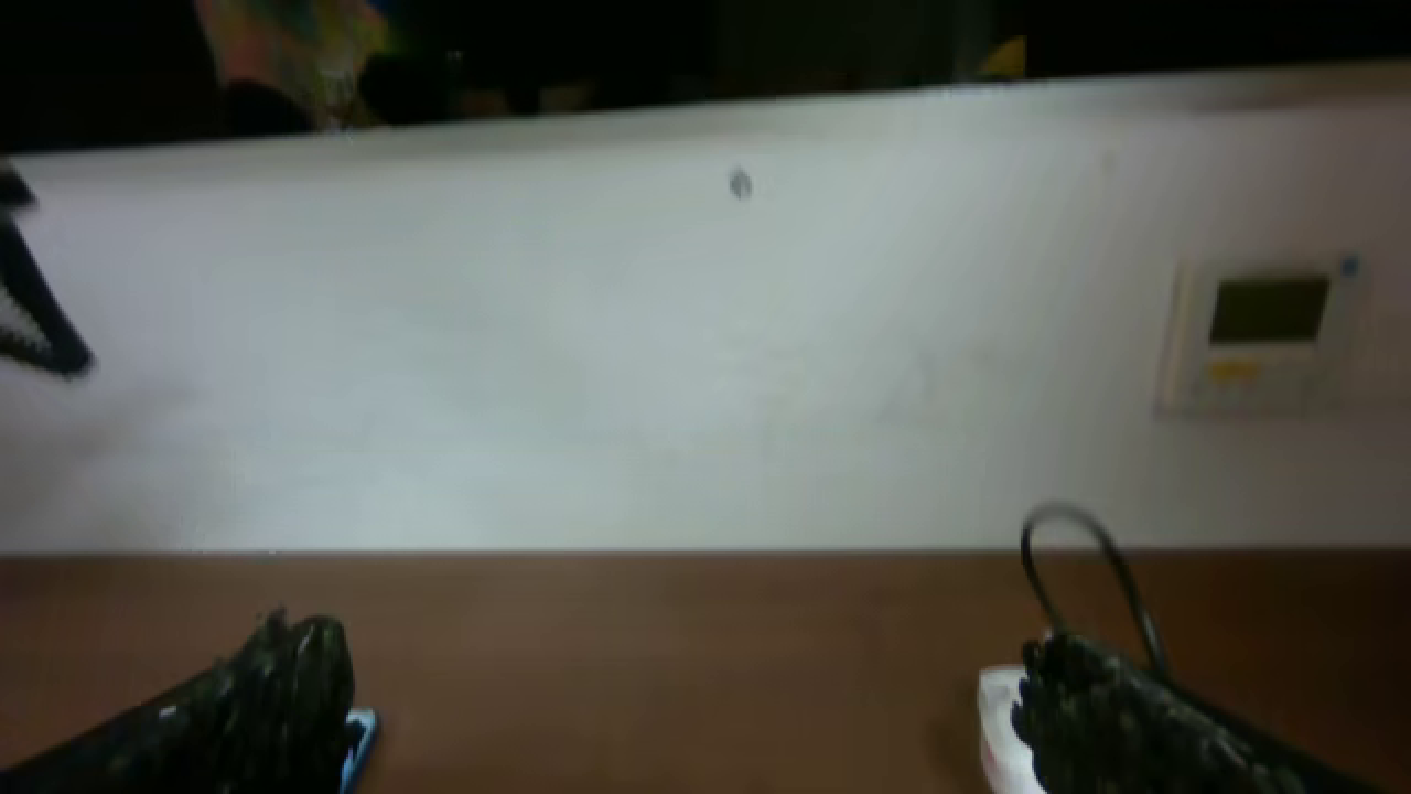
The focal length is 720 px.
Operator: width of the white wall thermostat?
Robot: Best guess: 13.0 cm.
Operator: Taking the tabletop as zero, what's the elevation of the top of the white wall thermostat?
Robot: It reaches 24.7 cm.
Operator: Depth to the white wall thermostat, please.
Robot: The white wall thermostat sits about 53.7 cm away.
